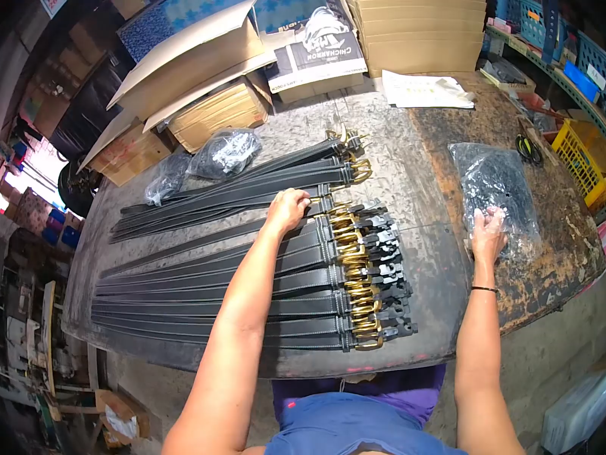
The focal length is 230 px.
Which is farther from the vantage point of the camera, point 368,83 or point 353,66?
point 368,83

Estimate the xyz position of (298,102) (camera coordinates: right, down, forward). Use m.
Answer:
(-0.019, -0.498, 0.833)

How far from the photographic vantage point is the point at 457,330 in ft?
1.138

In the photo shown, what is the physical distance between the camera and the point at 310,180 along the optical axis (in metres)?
0.585

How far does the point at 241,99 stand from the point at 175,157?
375mm

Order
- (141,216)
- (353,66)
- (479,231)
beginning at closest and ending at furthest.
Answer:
(479,231) → (353,66) → (141,216)

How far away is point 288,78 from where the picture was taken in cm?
65.0

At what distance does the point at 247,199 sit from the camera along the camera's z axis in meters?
0.634

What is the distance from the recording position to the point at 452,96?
0.605m

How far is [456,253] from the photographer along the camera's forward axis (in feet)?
1.381

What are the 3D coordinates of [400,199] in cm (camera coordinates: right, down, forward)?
(23.4, -6.7, 52.1)

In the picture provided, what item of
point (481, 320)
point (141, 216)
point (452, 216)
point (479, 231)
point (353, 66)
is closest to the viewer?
point (481, 320)

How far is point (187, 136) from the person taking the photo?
74.4 cm

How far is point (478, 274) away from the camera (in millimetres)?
349

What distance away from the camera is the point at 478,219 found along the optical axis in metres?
0.391

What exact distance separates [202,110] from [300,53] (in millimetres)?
379

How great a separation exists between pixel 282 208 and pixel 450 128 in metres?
0.584

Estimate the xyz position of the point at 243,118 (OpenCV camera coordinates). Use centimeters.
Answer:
(-20.7, -38.1, 73.1)

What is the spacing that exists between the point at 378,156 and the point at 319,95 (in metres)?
0.416

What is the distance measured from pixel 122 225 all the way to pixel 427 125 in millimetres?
1265

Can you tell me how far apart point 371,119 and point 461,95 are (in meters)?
0.381

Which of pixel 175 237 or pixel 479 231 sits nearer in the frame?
pixel 479 231

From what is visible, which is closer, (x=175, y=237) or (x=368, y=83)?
(x=175, y=237)
